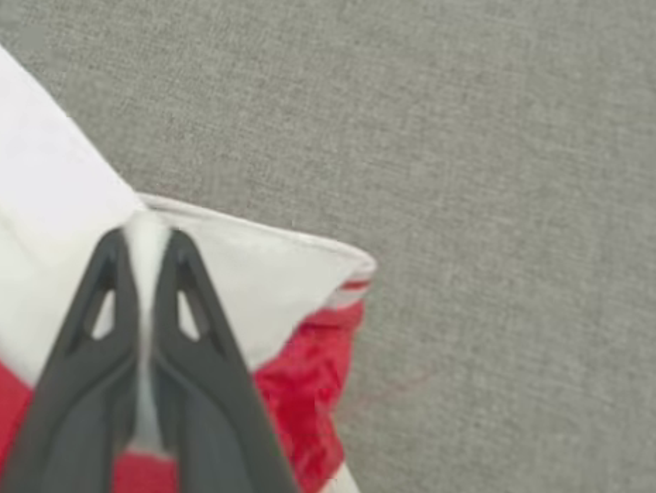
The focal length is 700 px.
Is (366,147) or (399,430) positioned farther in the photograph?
(366,147)

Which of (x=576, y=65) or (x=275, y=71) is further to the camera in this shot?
(x=576, y=65)

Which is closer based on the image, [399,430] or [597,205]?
[399,430]

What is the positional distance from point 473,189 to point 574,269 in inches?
1.32

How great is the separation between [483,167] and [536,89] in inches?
1.40

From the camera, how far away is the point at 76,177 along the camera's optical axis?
0.108m

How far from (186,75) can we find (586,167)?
0.391 feet

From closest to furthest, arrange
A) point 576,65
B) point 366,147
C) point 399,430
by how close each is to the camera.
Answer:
point 399,430 → point 366,147 → point 576,65

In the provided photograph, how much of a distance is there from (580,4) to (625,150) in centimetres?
5.7

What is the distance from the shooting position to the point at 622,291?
8.22 inches

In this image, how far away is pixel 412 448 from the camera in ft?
0.590

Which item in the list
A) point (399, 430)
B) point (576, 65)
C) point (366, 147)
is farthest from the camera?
point (576, 65)

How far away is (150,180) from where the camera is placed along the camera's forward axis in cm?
18.7

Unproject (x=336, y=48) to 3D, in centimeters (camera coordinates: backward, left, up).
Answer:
(-22.0, -0.2, 6.2)

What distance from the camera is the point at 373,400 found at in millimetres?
182

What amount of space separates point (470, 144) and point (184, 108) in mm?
84

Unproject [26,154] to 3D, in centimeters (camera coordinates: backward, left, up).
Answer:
(-10.7, 5.0, 1.5)

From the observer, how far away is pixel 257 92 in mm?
207

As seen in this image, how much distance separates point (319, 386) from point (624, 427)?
80 millimetres

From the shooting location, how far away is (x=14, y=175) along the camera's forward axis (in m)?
0.107

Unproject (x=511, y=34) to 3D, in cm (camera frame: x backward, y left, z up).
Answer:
(-23.7, -5.7, 6.8)

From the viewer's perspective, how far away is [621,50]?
0.804ft

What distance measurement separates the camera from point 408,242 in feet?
0.654
